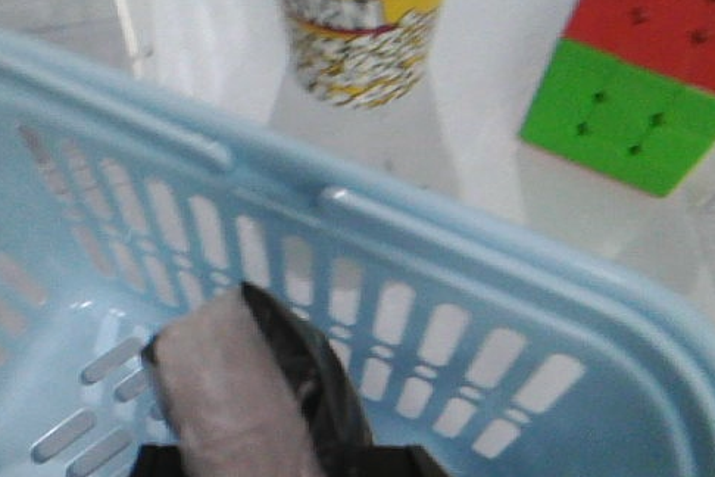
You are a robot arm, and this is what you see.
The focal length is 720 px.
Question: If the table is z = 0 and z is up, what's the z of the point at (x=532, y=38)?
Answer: Roughly 0 millimetres.

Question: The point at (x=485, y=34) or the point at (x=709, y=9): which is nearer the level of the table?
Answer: The point at (x=485, y=34).

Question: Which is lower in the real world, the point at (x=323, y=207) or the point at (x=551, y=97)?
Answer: The point at (x=551, y=97).

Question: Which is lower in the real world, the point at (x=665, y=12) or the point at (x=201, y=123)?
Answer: The point at (x=665, y=12).

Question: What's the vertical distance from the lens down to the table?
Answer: Roughly 377 millimetres.

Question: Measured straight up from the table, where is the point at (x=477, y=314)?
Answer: Roughly 158 millimetres.

